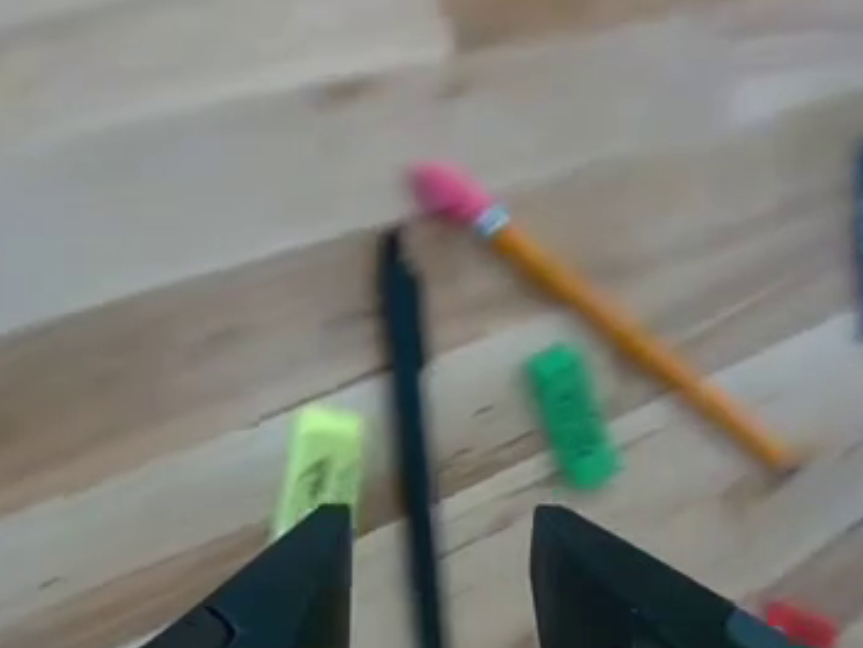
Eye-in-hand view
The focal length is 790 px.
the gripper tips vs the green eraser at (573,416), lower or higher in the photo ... lower
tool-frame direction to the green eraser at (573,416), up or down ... down
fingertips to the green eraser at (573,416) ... 17.5 centimetres
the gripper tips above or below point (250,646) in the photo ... above
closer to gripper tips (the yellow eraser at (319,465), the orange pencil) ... the yellow eraser
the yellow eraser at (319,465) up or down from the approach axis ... down
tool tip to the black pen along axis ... 13.1 centimetres
